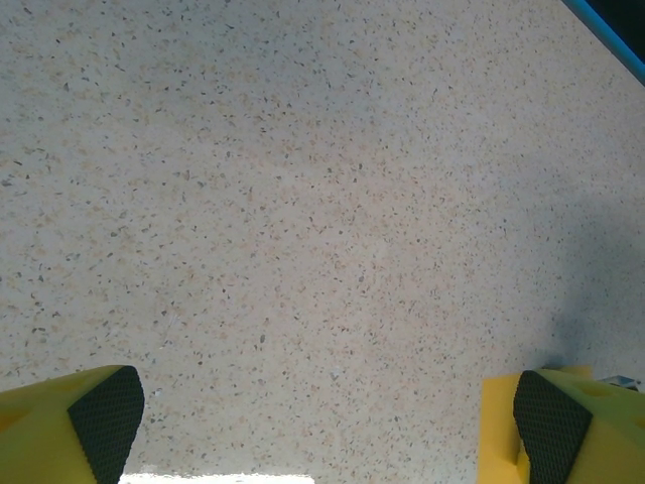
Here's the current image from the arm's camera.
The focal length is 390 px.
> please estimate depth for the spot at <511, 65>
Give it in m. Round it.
About 0.38 m.
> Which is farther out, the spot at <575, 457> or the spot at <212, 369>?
The spot at <212, 369>, I'd say.
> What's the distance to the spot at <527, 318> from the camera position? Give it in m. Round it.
Looks like 0.39 m.
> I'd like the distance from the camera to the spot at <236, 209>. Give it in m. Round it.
It's 0.25 m away.
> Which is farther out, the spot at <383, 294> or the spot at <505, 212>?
the spot at <505, 212>
